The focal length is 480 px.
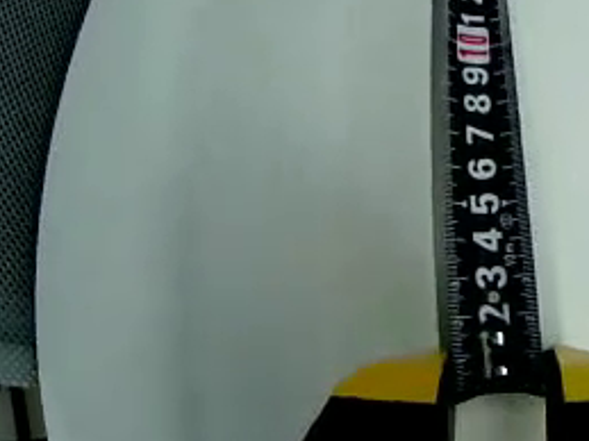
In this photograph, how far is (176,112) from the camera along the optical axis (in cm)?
18.6

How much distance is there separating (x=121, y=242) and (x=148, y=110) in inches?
2.09

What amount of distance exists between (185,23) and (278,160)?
0.08 metres

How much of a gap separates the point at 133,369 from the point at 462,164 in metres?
0.14

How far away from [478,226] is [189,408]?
0.390ft

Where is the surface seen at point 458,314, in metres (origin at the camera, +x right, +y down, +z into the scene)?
(0.040, 0.025, 0.116)

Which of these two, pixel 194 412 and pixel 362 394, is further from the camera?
pixel 194 412

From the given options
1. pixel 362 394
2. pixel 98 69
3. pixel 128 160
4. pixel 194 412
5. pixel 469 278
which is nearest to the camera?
pixel 362 394

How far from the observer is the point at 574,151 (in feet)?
0.41

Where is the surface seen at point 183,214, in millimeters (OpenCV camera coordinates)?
(-41, -1, 175)

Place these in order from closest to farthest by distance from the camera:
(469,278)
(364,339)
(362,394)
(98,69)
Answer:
(362,394), (469,278), (364,339), (98,69)

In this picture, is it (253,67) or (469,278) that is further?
(253,67)

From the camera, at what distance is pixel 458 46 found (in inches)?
5.15

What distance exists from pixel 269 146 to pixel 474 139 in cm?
7.2

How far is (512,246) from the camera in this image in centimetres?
11.5

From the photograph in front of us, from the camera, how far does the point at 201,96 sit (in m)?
0.18

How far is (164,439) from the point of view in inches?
6.55

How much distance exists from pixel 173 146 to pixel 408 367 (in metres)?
0.12

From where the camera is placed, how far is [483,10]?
0.433 feet

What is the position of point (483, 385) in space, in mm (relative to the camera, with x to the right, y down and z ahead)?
(44, 43, 111)

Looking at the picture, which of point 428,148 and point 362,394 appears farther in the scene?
point 428,148

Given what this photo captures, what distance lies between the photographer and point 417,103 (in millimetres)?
147

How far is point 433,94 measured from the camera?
0.466 feet
